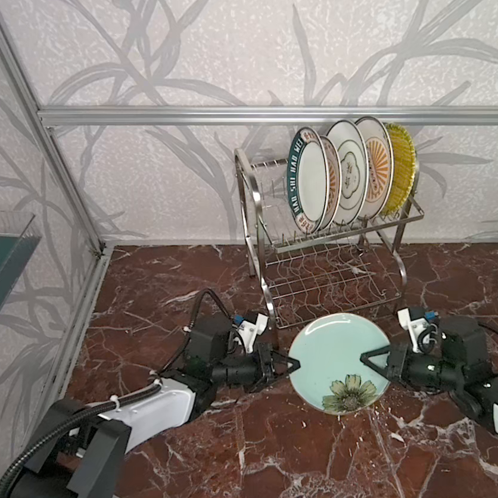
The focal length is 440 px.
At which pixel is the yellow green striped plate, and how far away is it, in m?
(402, 152), 0.850 m
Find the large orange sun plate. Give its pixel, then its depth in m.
(376, 142), 0.845 m
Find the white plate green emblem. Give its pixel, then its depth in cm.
(349, 140), 84.2 cm
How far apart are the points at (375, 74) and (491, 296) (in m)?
0.61
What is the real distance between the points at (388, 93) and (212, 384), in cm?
71.5
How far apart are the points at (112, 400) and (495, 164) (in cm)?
102.7
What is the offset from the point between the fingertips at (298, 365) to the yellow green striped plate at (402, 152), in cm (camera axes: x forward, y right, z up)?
0.6, 20.2, 41.2
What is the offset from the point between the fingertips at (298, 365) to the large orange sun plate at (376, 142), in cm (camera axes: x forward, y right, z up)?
0.1, 15.2, 42.9
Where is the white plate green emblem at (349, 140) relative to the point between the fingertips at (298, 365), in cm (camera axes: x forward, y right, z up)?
-0.2, 9.9, 43.2
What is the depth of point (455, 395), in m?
0.67
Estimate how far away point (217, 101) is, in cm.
96.6
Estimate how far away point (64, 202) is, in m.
1.12
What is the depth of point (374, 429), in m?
0.90
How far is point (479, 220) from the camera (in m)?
1.24
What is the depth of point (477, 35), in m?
0.87
